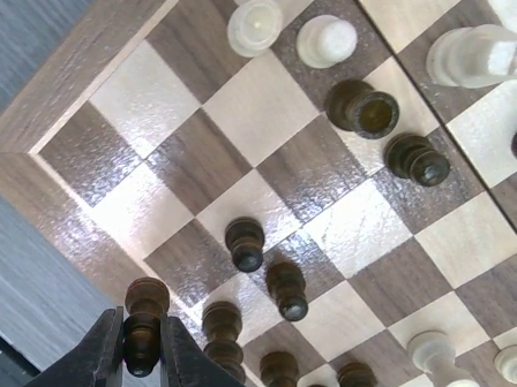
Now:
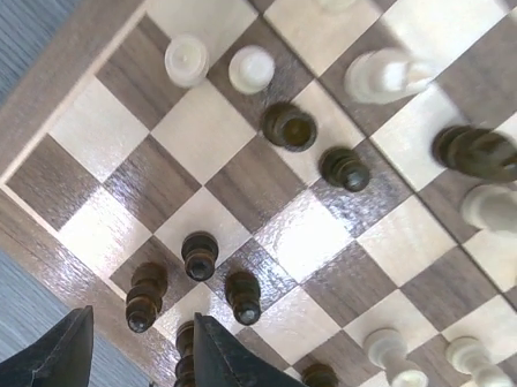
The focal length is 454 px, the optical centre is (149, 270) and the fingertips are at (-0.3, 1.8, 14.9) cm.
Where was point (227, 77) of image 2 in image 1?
[295, 48]
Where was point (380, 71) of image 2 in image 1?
[483, 51]
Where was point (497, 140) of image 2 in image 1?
out of view
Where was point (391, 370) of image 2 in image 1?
[440, 376]
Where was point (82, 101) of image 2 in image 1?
[128, 67]
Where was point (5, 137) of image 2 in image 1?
[41, 102]
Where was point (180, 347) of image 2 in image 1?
[207, 330]
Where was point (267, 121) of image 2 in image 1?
[335, 101]
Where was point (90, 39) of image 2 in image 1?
out of view
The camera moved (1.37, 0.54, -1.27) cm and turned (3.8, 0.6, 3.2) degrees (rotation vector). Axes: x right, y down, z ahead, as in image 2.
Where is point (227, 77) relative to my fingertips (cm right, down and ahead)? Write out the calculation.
In image 1: (295, 48)
Lens distortion: small
Without the rotation = (295, 48) rotated by (-3.8, -0.6, -3.2) degrees = (274, 77)
Disparity in x = 274 - 227 = 47 px
Pixels from centre = 274 - 149 = 125 px
Depth = (focal length * move right - pixels from centre * move ahead) / disparity = (454 * 1.37 - 125 * (-1.27)) / 47 = (621.98 - (-158.75)) / 47 = 780.73 / 47 = 16.6 cm
Right of the camera = (x - centre x) * depth / focal length = (227 - 149) * 16.6 / 454 = 2.9 cm
Down from the camera = (y - centre y) * depth / focal length = (77 - 270) * 16.6 / 454 = -7.1 cm
Offset = (right, down, depth) - fingertips = (2.9, -7.1, 16.6) - (-0.3, 1.8, 14.9) = (3.2, -8.9, 1.7) cm
Between the fingers? no
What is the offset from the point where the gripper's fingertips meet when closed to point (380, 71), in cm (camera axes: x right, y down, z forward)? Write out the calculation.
In image 1: (483, 51)
Lens distortion: small
Without the rotation = (483, 51) rotated by (-3.8, -0.6, -3.2) degrees = (454, 71)
Disparity in x = 454 - 380 = 74 px
Pixels from centre = 454 - 149 = 305 px
Depth = (focal length * move right - pixels from centre * move ahead) / disparity = (454 * 1.37 - 305 * (-1.27)) / 74 = (621.98 - (-387.35)) / 74 = 1009.33 / 74 = 13.6 cm
Right of the camera = (x - centre x) * depth / focal length = (380 - 149) * 13.6 / 454 = 6.9 cm
Down from the camera = (y - centre y) * depth / focal length = (71 - 270) * 13.6 / 454 = -6.0 cm
Offset = (right, down, depth) - fingertips = (6.9, -6.0, 13.6) - (-0.3, 1.8, 14.9) = (7.2, -7.8, -1.3) cm
Between the fingers? no
